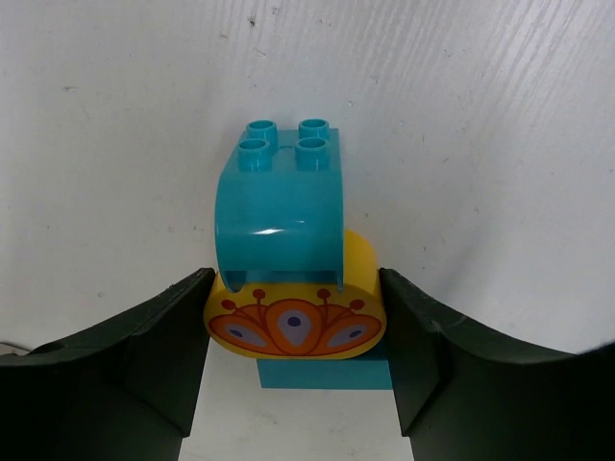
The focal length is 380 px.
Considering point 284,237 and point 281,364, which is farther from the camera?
point 281,364

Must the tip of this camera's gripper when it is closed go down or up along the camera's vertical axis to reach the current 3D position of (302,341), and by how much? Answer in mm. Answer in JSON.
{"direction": "down", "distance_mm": 20}

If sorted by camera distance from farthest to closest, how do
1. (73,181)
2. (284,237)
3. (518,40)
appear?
(73,181), (518,40), (284,237)

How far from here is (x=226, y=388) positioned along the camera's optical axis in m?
0.191

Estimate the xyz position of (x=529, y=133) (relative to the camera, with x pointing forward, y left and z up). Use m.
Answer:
(0.136, -0.080, 0.037)

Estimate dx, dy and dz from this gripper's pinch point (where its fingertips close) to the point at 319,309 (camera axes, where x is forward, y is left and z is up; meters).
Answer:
(-0.030, -0.009, -0.007)

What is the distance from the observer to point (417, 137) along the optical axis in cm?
13.8

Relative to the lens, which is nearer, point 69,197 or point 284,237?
point 284,237

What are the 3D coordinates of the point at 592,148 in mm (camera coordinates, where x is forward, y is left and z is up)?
(137, -104, 32)

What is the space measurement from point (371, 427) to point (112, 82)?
198mm

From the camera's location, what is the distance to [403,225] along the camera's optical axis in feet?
0.498

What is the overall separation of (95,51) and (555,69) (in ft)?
0.526

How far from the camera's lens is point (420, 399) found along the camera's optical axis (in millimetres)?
92

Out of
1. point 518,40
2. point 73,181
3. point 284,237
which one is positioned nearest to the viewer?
point 284,237

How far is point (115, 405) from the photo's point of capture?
7.3cm

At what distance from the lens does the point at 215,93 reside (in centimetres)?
13.6

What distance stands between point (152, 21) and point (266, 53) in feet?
0.132

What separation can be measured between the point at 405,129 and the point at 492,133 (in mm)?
32

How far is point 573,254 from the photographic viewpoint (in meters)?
0.154

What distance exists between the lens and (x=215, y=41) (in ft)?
0.423

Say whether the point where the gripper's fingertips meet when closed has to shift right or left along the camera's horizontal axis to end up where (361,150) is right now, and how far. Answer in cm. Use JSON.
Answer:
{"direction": "right", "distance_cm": 2.5}

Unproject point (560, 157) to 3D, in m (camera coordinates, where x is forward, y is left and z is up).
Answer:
(0.139, -0.093, 0.029)

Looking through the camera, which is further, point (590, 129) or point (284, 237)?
point (590, 129)

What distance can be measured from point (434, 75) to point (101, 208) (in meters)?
0.140

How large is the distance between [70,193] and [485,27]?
0.550 ft

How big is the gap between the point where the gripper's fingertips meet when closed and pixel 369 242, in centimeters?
3.4

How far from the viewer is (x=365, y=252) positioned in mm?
136
